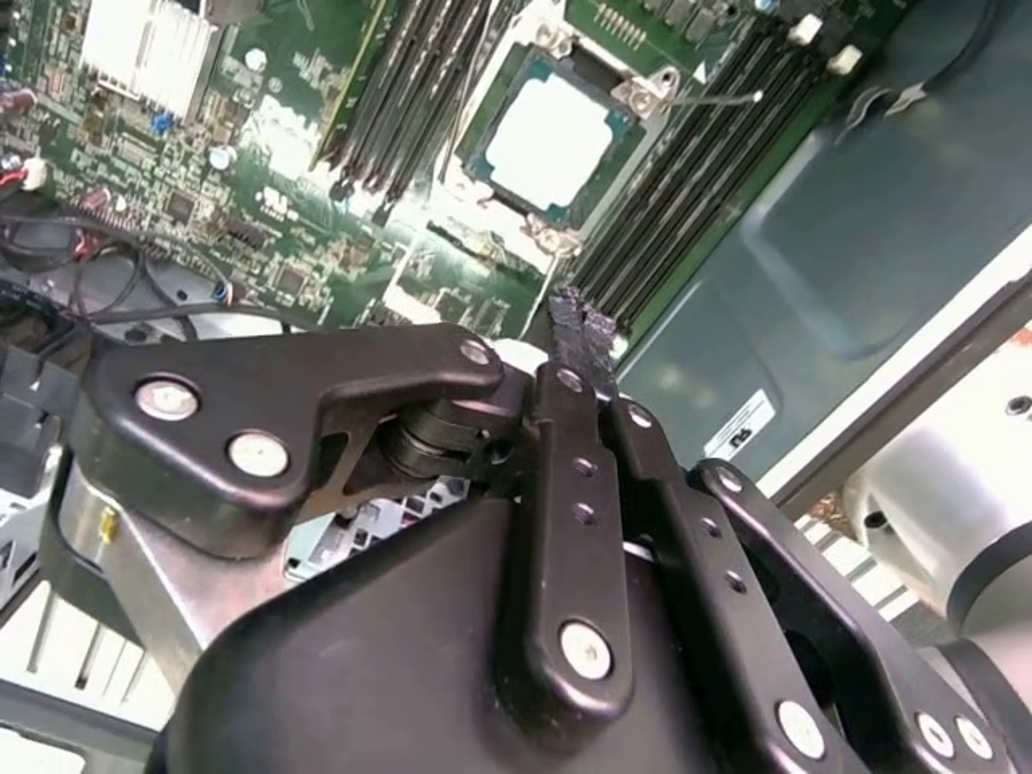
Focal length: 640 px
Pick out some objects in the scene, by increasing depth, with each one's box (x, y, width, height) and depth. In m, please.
- black memory slot: [342, 0, 101, 177]; 0.254 m
- silver metal heatsink: [82, 0, 137, 119]; 0.255 m
- black memory slot: [355, 0, 122, 182]; 0.258 m
- black memory slot: [368, 0, 121, 190]; 0.262 m
- black memory slot: [387, 2, 103, 203]; 0.271 m
- black memory slot: [592, 50, 206, 258]; 0.271 m
- green motherboard: [5, 0, 901, 337]; 0.275 m
- black memory slot: [590, 40, 195, 263]; 0.276 m
- black memory slot: [574, 31, 194, 264]; 0.296 m

